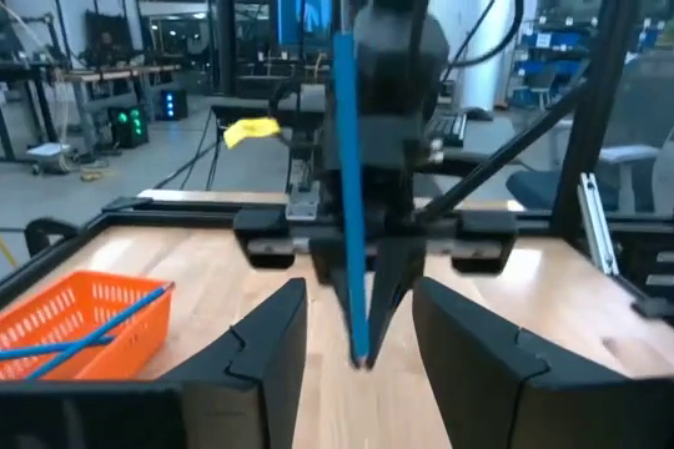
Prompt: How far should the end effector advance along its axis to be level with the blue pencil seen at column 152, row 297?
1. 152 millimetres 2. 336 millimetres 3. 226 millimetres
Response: 3. 226 millimetres

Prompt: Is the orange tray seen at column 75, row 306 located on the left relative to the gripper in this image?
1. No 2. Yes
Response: 2. Yes

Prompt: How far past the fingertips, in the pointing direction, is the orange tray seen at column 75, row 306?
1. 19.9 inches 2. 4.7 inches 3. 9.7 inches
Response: 3. 9.7 inches

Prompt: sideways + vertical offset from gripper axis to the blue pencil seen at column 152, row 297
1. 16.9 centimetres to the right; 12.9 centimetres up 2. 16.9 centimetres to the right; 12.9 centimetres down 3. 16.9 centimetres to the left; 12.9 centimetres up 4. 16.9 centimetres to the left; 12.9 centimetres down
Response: 4. 16.9 centimetres to the left; 12.9 centimetres down

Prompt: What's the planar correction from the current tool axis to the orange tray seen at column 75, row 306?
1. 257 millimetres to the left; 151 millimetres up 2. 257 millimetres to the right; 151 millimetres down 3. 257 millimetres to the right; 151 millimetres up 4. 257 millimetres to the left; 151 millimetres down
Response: 4. 257 millimetres to the left; 151 millimetres down

